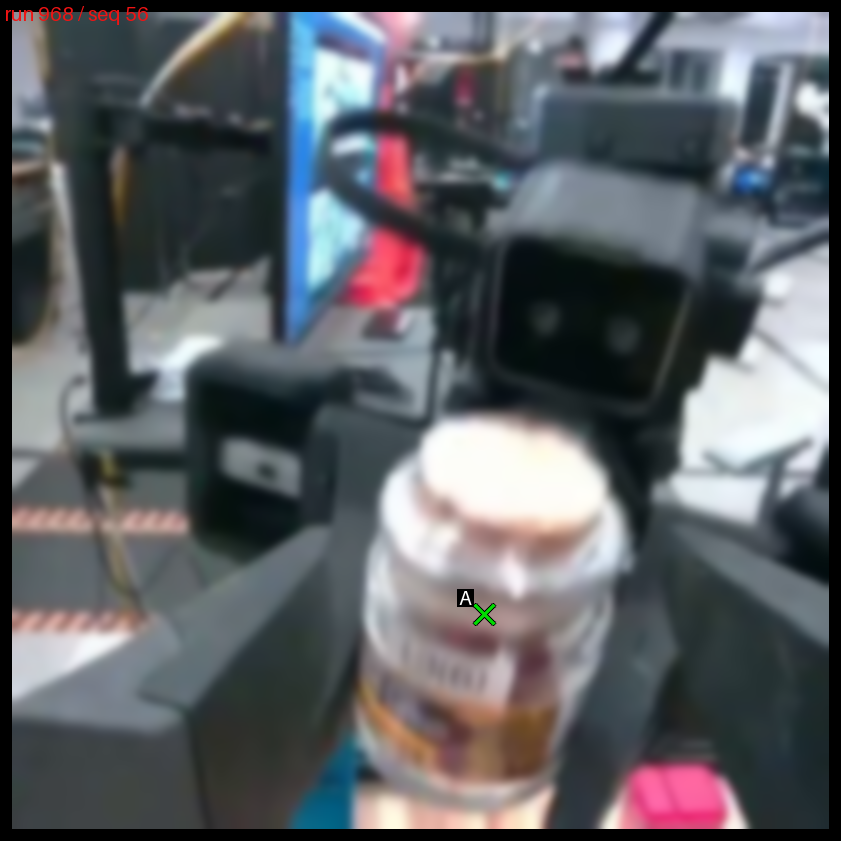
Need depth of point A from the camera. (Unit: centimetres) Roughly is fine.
10
